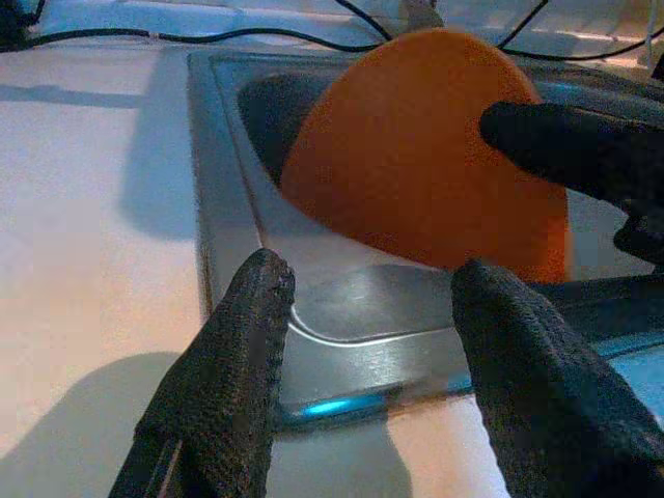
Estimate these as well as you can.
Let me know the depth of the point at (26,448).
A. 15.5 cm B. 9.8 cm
B
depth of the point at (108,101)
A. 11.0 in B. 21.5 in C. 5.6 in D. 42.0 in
A
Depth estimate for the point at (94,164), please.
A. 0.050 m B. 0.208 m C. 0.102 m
B
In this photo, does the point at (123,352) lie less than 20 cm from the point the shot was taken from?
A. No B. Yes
B
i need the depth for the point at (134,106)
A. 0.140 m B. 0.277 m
B
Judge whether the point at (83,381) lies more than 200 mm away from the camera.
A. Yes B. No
B
